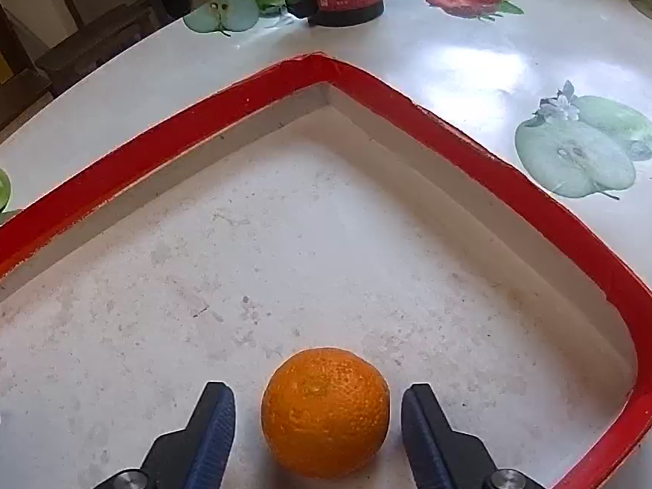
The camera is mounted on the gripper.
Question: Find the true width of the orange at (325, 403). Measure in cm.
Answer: 3 cm

